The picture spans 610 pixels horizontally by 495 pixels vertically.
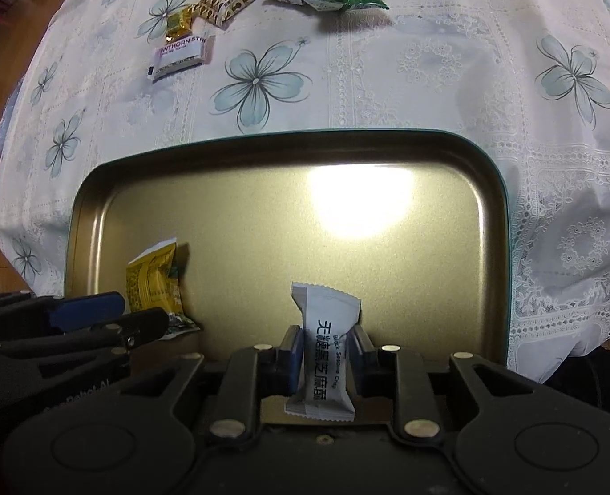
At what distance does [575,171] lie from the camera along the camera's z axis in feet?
0.520

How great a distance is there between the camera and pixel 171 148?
197 millimetres

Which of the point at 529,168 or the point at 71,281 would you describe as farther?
the point at 71,281

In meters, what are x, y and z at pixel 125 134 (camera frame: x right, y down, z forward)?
(-0.165, -0.103, 0.260)

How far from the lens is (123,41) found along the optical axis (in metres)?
0.285

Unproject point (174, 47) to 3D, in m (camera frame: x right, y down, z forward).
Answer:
(-0.119, -0.177, 0.240)

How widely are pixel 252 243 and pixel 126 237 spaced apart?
0.381 ft

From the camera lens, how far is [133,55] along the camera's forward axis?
274mm

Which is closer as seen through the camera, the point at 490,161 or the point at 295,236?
the point at 490,161

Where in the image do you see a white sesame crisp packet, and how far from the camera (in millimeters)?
[325, 330], 137 millimeters

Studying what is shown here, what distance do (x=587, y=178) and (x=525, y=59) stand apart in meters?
0.098

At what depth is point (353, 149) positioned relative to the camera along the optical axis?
0.187 metres

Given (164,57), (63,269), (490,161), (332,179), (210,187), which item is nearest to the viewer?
(490,161)

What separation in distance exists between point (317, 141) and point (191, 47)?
16.4cm

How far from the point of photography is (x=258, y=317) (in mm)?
206

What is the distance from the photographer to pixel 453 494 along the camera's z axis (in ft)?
0.121

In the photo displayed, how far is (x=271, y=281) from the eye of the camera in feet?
0.673

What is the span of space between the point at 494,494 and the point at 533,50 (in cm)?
26.9

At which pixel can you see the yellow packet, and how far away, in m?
[154,281], 0.199 m
